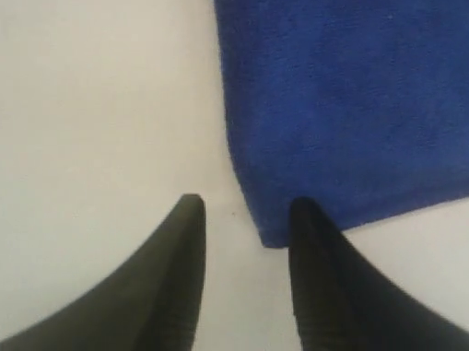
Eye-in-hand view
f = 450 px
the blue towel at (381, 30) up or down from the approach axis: up
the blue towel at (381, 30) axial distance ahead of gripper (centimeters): 3.9
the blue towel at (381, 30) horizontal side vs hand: right
